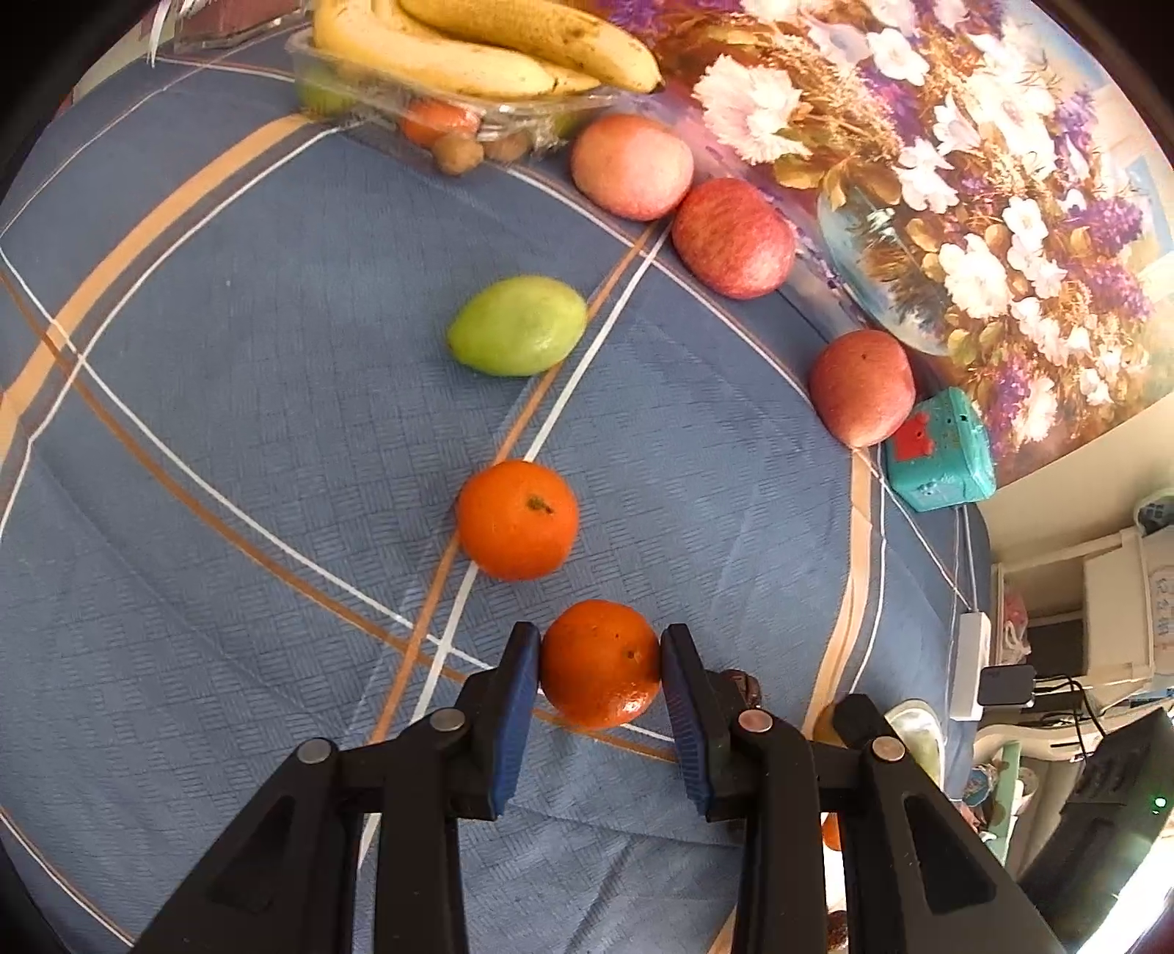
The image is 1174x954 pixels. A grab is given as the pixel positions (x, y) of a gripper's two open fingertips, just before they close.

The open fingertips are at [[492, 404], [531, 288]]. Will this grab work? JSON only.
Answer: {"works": true}

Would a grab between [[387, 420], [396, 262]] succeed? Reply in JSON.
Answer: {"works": false, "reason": "misses"}

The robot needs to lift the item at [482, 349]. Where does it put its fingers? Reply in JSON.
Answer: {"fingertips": [[507, 428], [520, 272]]}

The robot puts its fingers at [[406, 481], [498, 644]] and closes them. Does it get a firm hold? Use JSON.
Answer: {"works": false, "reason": "slips"}

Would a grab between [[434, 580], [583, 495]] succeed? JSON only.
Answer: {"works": true}

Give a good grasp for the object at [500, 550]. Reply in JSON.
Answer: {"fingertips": [[464, 450], [556, 601]]}

